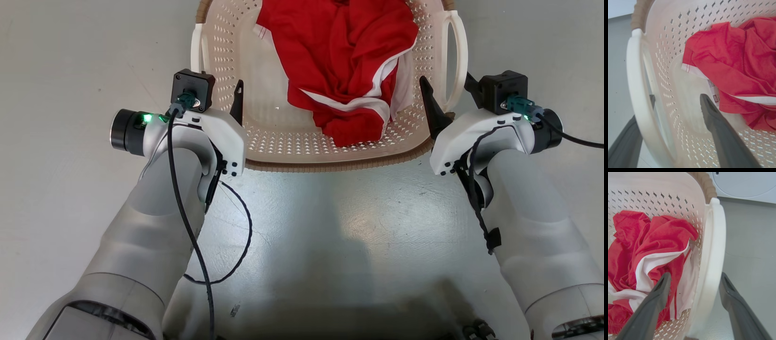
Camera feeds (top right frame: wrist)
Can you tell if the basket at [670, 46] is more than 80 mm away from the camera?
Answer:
Yes.
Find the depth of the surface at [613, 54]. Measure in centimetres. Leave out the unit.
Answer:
23.5
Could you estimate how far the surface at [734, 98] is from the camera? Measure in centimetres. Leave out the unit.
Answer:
20.3
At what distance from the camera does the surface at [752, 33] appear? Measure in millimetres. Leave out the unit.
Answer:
192
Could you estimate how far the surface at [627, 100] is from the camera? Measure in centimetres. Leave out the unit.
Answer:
22.8
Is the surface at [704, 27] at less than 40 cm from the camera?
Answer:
Yes.
